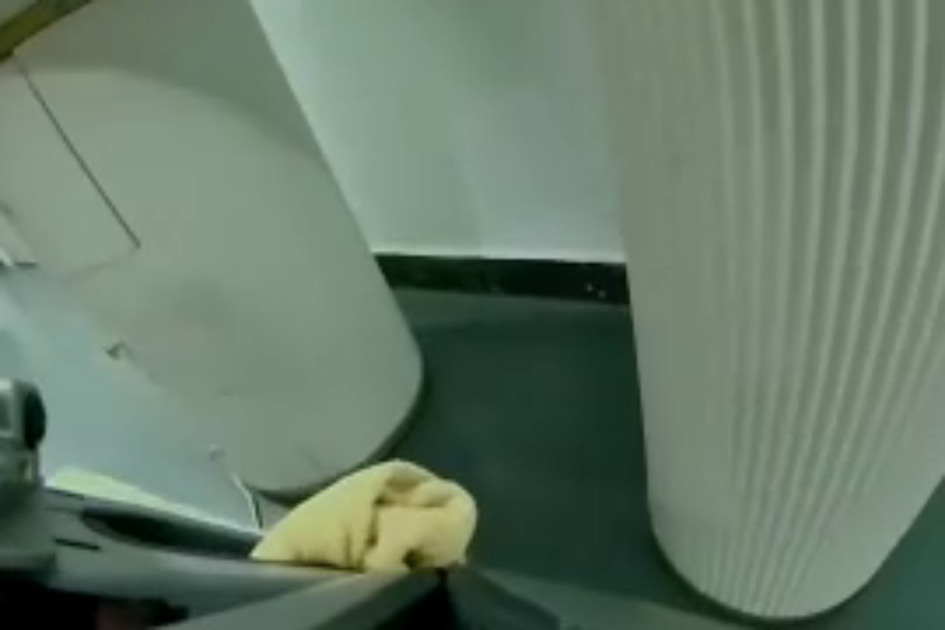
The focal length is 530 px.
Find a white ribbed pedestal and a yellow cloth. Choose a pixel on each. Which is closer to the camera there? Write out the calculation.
White ribbed pedestal: pixel (887, 19), depth ≈ 13.2 cm
Yellow cloth: pixel (390, 519), depth ≈ 16.9 cm
Compare the depths: 13.2 < 16.9
Closer: white ribbed pedestal
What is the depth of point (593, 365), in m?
0.82
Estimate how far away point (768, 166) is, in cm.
19.6
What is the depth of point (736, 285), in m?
0.25
